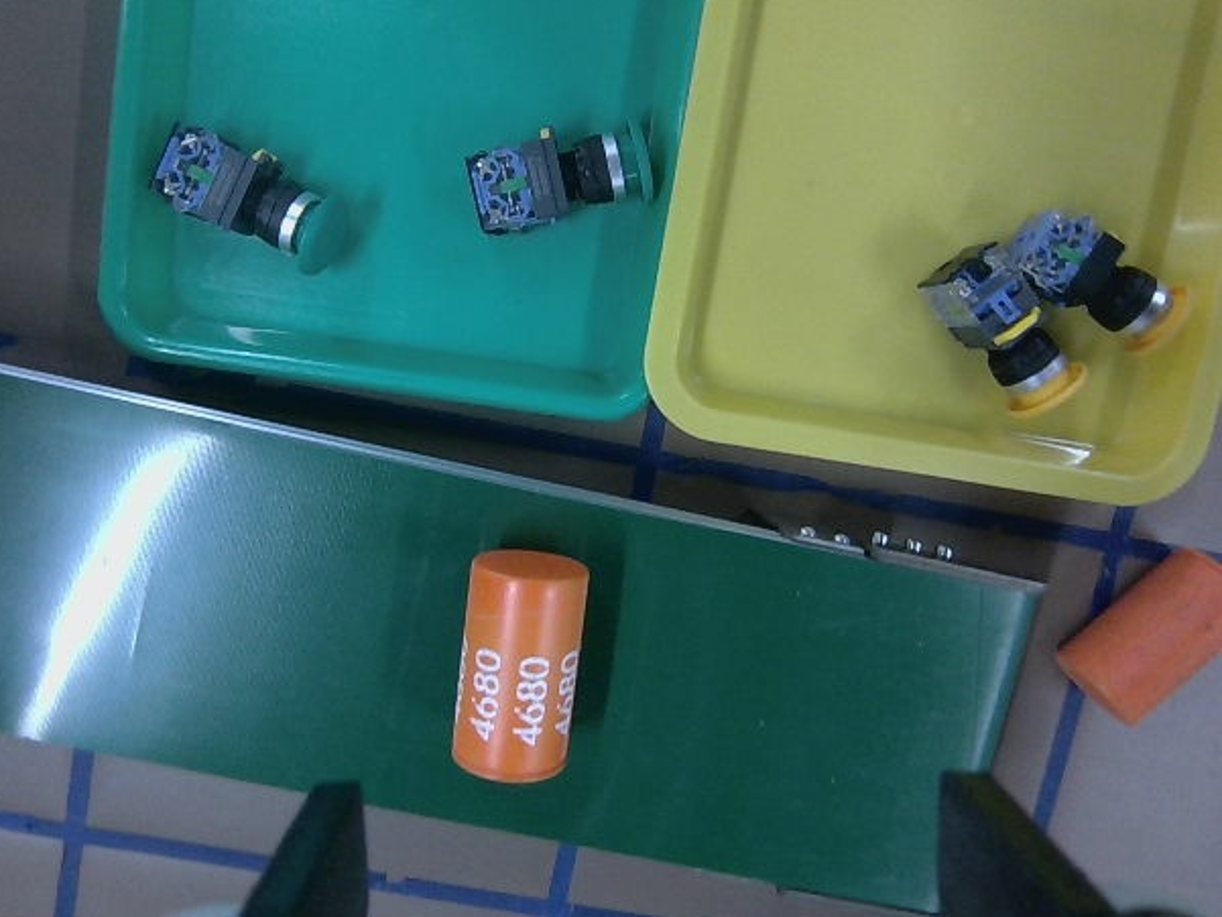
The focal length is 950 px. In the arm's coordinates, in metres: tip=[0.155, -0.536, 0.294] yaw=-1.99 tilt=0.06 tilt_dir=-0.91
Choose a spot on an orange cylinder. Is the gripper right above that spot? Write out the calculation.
Orange cylinder: pixel (527, 594)
Going straight down, the gripper lands at: (591, 565)
Offset right in the picture ≈ -0.026 m
Offset up in the picture ≈ -0.006 m
Picture right, in the arm's axes = (cos(yaw), sin(yaw)) = (cos(-1.99), sin(-1.99)) = (-0.407, -0.913)
Picture up, in the arm's axes = (-sin(yaw), cos(yaw)) = (0.913, -0.407)
Move = offset right × picture right + offset up × picture up = -0.026 × (-0.407, -0.913) + (-0.006) × (0.913, -0.407) = (0.005, 0.026) m
New position = tip + move = (0.155, -0.536) + (0.005, 0.026) = (0.160, -0.510) m
Distance to move = √(0.005² + 0.026²) = 0.026 m
Lined up (within 0.02 m)? 0.026 ≥ 0.02, so no
